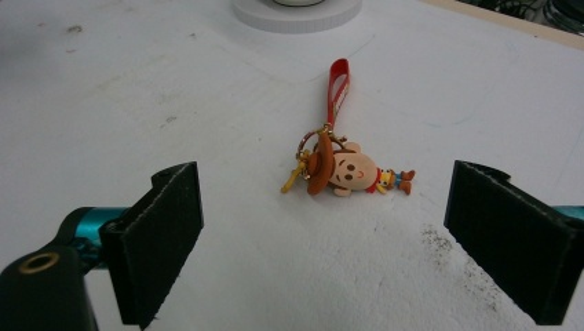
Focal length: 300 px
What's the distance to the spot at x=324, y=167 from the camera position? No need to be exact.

The distance from the camera to the spot at x=324, y=167 comes out to 18 cm.

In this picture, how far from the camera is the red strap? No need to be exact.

The red strap has a depth from the camera of 27 cm.

